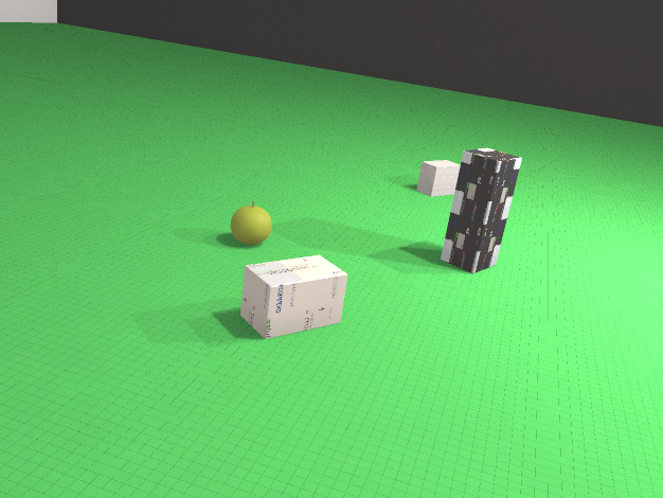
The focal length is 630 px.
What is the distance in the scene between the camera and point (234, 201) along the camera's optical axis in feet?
4.22

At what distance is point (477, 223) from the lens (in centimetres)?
107.2

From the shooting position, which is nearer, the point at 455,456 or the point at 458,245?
the point at 455,456

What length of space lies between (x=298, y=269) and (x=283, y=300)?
56 millimetres

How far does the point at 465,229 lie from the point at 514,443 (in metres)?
0.49

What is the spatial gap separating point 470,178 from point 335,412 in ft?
1.77

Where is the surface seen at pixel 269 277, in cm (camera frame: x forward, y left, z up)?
(79.5, 7.8, -3.5)

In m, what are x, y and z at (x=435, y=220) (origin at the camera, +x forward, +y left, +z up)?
(1.349, -0.222, 0.060)

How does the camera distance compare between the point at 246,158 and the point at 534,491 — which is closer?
the point at 534,491

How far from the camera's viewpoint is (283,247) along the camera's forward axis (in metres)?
1.09

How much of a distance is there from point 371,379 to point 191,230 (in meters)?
0.50

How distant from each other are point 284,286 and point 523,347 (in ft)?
1.13

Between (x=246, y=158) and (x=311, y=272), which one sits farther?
(x=246, y=158)

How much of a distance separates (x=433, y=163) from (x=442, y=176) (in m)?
0.04

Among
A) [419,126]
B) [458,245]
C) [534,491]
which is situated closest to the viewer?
[534,491]

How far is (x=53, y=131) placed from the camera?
5.292 ft

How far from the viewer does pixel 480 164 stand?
3.439ft

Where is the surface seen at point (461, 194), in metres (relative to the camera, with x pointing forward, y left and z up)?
(1.084, -0.222, 0.093)

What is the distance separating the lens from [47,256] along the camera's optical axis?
93.3 cm

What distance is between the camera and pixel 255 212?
105.5cm

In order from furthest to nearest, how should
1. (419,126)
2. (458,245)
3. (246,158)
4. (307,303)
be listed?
(419,126), (246,158), (458,245), (307,303)

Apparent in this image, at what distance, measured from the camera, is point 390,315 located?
35.70 inches

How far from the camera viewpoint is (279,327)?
0.80 meters
